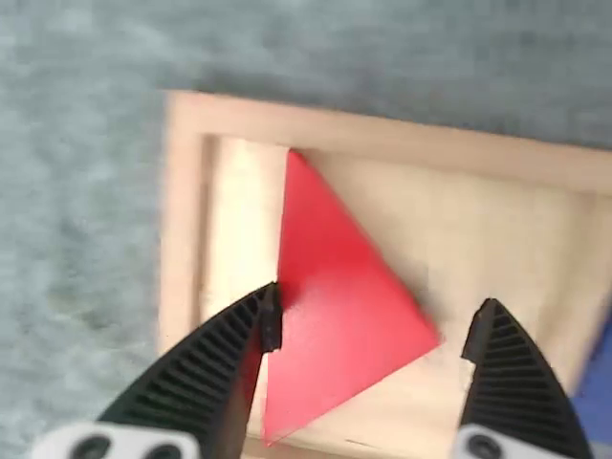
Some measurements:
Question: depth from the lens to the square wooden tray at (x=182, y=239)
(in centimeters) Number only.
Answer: 13.3

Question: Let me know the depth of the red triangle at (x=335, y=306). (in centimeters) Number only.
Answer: 13.0

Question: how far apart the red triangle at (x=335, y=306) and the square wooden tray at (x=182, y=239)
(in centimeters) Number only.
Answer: 5.1

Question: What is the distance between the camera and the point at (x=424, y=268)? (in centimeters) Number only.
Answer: 12.9

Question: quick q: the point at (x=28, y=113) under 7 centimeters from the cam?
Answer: Nope.

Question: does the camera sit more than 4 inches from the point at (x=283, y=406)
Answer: Yep.

